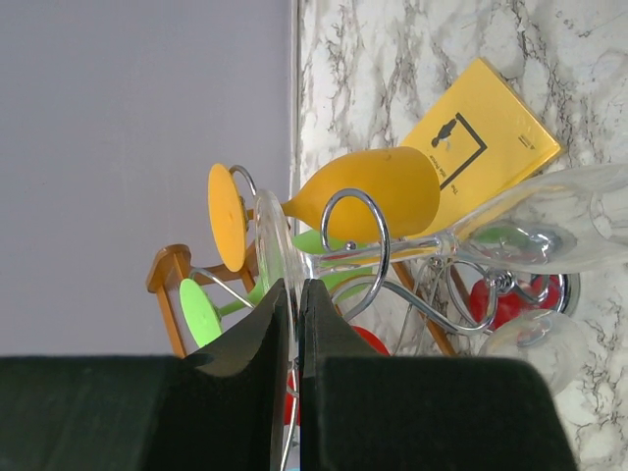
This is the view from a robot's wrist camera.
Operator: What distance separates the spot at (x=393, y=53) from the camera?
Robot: 54.9 cm
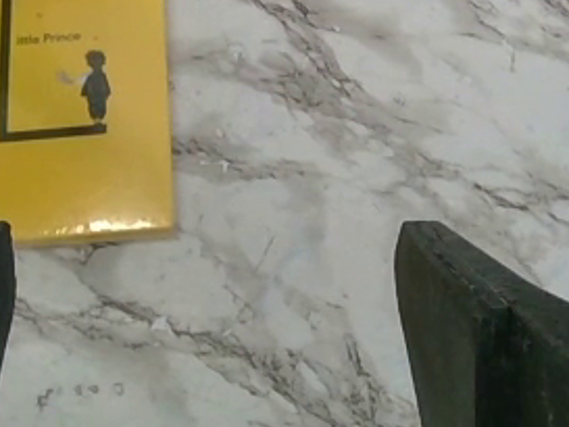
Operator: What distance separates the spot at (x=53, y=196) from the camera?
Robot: 42.4 cm
